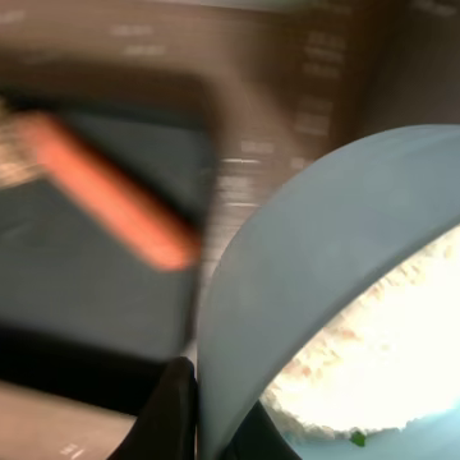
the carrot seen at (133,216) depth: 23.9 centimetres.
